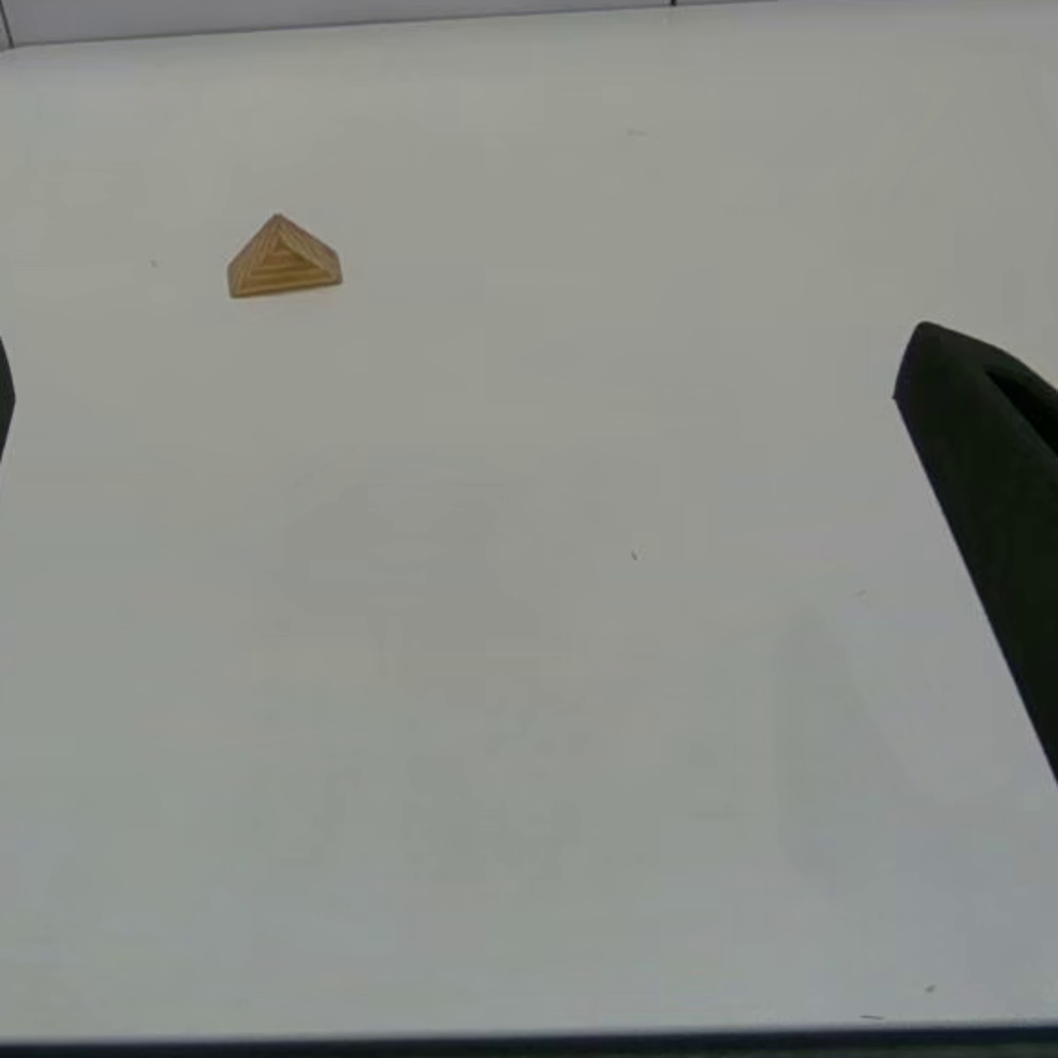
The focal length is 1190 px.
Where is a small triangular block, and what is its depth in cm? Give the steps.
Position in the image: (282, 264)
Edges: (232, 260), (326, 246)
Apparent span = sqrt((326 - 232)**2 + (260 - 246)**2) = 95 px
True span ~ 4.1 cm
Distance = focal length * true span / apparent span = 1190 * 4.1 / 95 = 51.4 cm
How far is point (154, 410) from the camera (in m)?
0.449
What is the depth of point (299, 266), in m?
0.500
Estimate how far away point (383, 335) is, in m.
0.476
